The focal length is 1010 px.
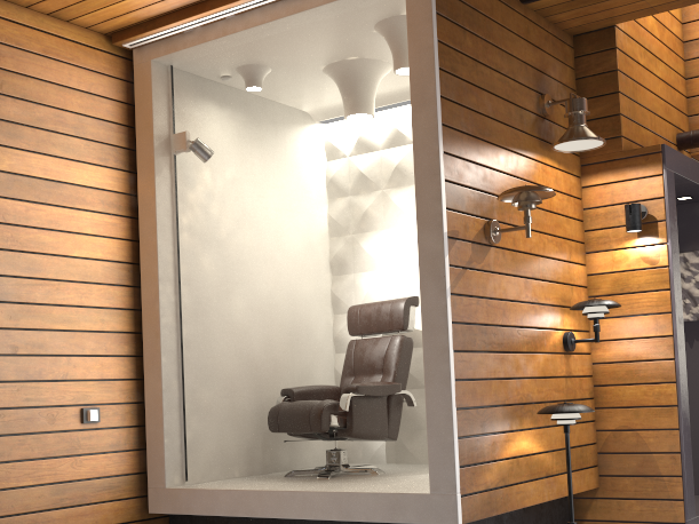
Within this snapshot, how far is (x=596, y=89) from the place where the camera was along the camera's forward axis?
20.3 feet

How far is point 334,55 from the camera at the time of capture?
6010 mm

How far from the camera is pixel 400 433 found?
6734 millimetres

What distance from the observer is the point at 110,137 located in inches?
231

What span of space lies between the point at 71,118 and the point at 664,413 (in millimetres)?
3727

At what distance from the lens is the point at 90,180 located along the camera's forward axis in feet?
18.7

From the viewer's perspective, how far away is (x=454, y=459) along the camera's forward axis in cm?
459

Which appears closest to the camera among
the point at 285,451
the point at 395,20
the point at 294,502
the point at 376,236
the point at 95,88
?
the point at 294,502

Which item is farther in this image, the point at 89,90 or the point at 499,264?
the point at 89,90

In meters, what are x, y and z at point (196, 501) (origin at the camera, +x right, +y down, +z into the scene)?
(-0.84, 1.31, 5.49)

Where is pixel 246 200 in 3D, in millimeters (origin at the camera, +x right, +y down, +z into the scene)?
(-654, -386, 6499)

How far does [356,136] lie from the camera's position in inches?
280

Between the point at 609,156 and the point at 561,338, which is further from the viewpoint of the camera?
the point at 609,156

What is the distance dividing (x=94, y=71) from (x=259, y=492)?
2.55 metres

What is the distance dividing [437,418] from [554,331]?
4.18 feet

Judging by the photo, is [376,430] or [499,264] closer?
[499,264]

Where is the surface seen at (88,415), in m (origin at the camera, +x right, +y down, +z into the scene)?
(-1.41, 0.83, 5.44)

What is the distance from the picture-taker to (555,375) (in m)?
5.59

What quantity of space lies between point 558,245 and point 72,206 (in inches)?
107

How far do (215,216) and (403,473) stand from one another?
193cm

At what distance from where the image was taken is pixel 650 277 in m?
5.90

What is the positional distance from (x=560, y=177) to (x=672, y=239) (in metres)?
0.74

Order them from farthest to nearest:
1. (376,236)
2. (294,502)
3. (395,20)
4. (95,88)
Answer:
1. (376,236)
2. (95,88)
3. (395,20)
4. (294,502)
